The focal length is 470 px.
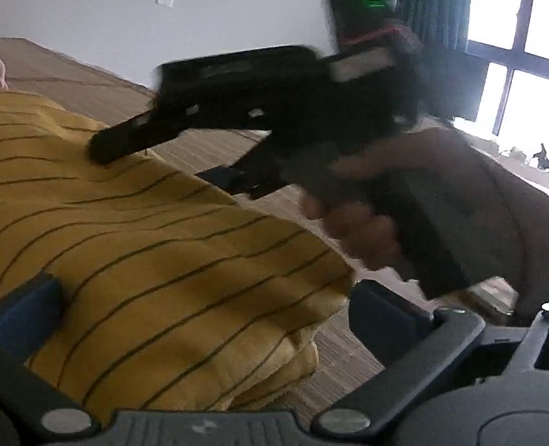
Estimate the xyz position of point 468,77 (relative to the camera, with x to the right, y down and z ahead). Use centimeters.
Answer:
(140.8, -98.9, 304.8)

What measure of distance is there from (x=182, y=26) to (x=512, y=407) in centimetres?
217.7

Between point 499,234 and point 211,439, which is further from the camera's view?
point 499,234

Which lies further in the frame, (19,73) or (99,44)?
(99,44)

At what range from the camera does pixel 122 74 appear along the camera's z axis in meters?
1.879

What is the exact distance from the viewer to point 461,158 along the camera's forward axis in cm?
24.4

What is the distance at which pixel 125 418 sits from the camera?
0.063 metres

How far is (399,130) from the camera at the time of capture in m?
0.251

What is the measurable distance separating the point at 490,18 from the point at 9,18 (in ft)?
10.181

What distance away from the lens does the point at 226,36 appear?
218.7 centimetres

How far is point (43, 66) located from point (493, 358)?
3.664 feet

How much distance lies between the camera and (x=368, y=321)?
13.2cm

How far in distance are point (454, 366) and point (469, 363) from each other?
0.010 m

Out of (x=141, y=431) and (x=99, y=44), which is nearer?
(x=141, y=431)

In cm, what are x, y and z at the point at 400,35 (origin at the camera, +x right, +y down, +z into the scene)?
(7.1, -9.9, 23.7)

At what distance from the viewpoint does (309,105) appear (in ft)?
0.791

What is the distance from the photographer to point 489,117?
3121 millimetres

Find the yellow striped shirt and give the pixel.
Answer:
(107, 230)
